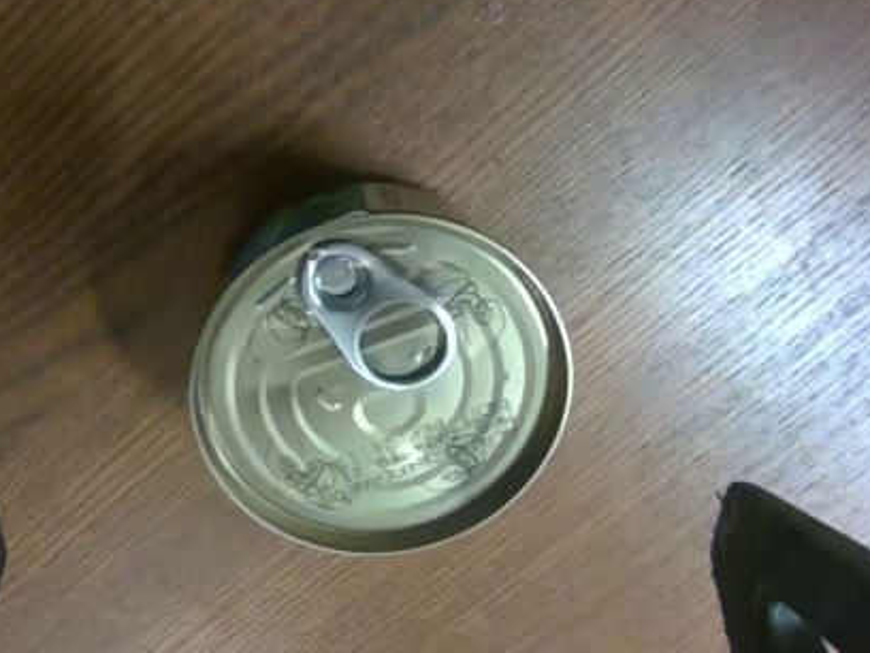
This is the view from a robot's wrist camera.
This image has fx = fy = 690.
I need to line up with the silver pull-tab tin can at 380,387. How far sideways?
3 mm to the right
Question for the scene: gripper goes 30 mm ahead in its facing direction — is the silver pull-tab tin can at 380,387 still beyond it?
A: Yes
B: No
A
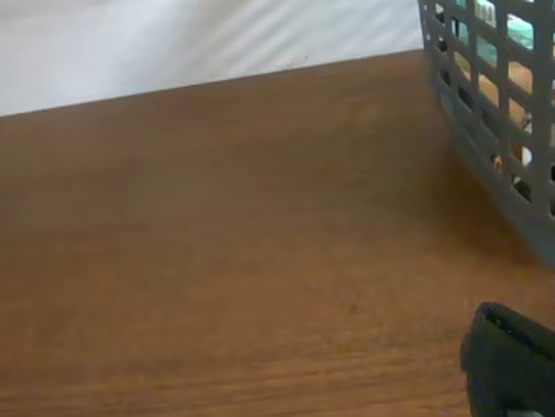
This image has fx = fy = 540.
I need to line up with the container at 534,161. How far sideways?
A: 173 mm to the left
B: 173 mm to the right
B
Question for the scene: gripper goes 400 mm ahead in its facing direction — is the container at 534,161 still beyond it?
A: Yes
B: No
B
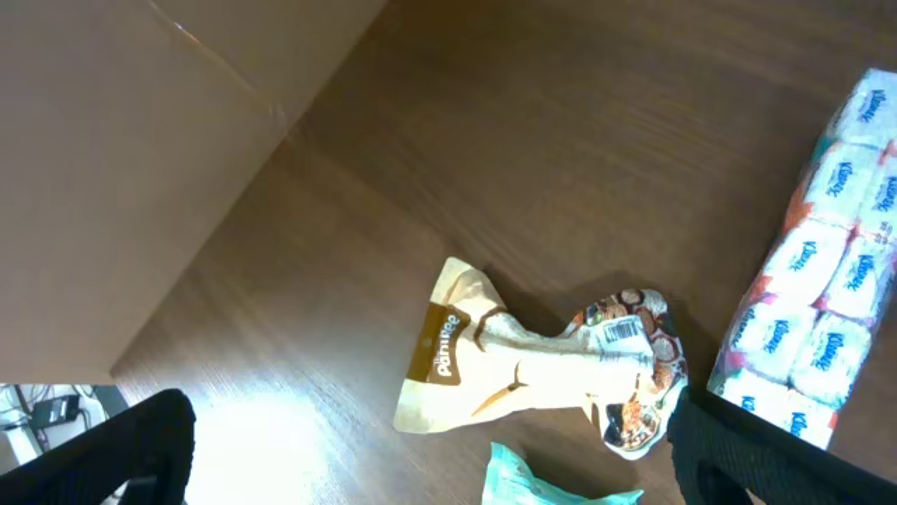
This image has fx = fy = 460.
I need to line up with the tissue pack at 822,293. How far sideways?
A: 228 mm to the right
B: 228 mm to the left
A
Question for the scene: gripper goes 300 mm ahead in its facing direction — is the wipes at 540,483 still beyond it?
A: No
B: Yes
A
